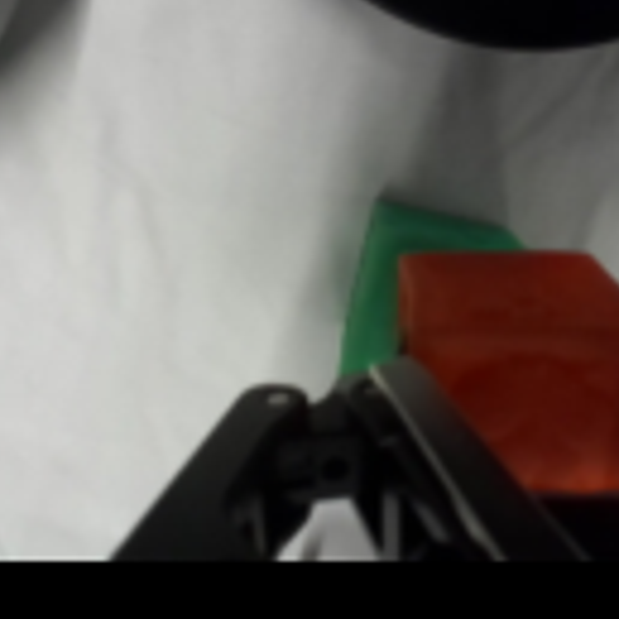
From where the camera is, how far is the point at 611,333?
11.3 centimetres

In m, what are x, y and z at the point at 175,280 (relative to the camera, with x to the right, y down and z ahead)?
(-0.052, -0.012, 0.239)

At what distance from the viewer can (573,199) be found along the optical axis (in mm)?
211

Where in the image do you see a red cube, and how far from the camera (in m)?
(530, 357), 0.114 m

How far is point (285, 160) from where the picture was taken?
0.22m

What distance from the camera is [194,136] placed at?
0.723 feet

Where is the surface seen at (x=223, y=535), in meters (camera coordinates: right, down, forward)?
(-0.011, 0.029, 0.081)

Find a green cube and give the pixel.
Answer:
(391, 285)

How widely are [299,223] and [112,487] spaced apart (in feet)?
0.47

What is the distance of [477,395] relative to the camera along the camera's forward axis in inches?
4.65

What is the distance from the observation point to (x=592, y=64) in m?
0.20

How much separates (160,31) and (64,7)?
0.03 metres

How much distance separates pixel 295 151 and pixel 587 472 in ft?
0.50

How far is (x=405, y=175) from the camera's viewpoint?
216mm

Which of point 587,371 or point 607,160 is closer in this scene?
point 587,371

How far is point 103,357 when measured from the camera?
0.832 ft

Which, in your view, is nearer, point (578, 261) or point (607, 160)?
point (578, 261)

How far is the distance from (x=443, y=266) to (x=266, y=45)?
114mm
